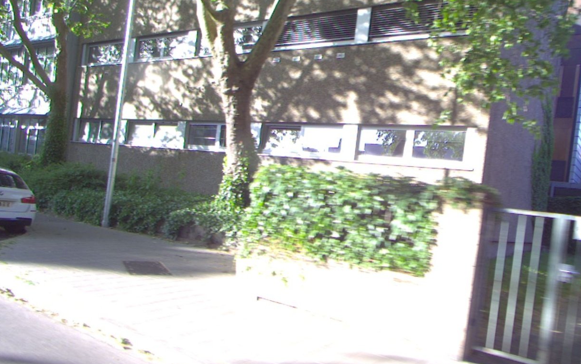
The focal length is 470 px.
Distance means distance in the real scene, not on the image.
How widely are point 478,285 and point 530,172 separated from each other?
14.9 m

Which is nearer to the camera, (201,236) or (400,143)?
(201,236)

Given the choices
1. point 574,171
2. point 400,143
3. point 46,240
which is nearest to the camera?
point 46,240

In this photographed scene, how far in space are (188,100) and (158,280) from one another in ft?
48.5

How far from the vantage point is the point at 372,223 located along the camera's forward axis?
17.4 feet

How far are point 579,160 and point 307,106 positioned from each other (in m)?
20.4

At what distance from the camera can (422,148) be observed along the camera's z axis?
1820cm

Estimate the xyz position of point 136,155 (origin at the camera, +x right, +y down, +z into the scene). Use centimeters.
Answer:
(-694, -112, 2313)

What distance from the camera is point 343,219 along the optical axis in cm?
544

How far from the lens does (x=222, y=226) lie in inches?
438

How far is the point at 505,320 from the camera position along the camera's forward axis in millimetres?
6194

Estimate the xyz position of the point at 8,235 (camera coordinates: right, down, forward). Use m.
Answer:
(-6.29, 1.21, 11.67)

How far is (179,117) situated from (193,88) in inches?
53.7

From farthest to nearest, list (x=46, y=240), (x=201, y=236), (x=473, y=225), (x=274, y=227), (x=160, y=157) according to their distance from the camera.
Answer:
(x=160, y=157) → (x=201, y=236) → (x=46, y=240) → (x=274, y=227) → (x=473, y=225)

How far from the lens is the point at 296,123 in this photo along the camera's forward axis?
686 inches

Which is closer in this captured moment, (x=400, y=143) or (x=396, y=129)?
(x=396, y=129)

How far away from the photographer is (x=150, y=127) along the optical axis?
988 inches

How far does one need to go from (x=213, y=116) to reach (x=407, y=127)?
8.74m

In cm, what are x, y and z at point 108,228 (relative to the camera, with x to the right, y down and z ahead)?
(-484, 124, 1357)

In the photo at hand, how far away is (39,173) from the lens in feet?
58.0

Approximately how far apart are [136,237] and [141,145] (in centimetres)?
1194

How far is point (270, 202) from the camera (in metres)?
6.33

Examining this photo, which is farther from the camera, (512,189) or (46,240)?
(512,189)
